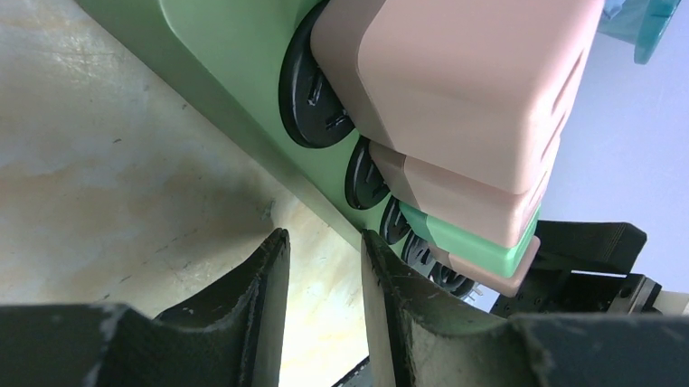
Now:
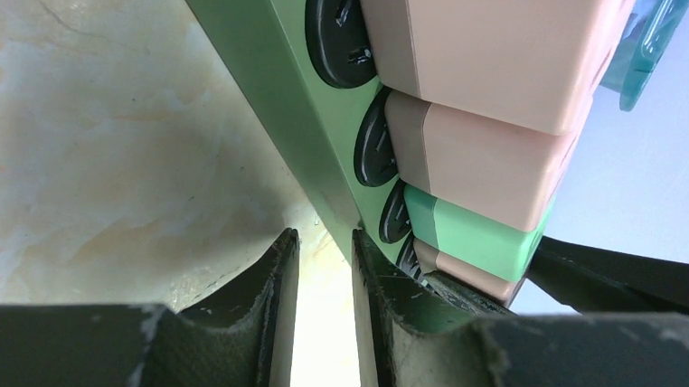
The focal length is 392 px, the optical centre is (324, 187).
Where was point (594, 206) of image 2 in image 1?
[604, 170]
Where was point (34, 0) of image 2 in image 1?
out of view
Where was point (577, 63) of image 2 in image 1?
moved
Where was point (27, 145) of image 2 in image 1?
out of view
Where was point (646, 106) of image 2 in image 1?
[661, 61]
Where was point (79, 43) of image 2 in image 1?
out of view
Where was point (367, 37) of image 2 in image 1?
moved
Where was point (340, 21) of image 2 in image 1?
moved
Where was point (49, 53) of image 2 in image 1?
out of view
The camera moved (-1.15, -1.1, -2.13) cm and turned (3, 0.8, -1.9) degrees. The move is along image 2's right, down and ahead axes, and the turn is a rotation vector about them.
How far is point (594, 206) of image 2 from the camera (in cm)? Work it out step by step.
Match in image 1: (604, 170)
Lens distortion: small
With the camera's turn undone = (604, 170) rotated by (-3, -0.8, 1.9) degrees = (596, 200)
Parallax in y = 200 - 206 = -6 px, too small to triangulate
Estimated depth ~ 66.1 cm
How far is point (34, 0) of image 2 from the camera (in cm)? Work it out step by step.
Match in image 1: out of view, so can't triangulate
Estimated depth ~ 6.8 cm
